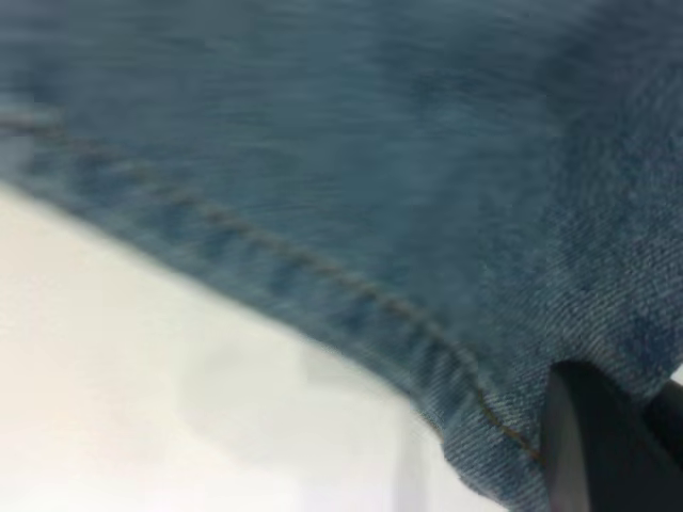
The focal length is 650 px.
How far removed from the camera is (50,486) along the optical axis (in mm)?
152

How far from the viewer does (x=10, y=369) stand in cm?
14.0

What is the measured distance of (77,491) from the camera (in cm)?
15.1

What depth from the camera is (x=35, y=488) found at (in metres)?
0.153

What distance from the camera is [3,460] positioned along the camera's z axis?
149 millimetres

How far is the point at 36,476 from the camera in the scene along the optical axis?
0.151 m
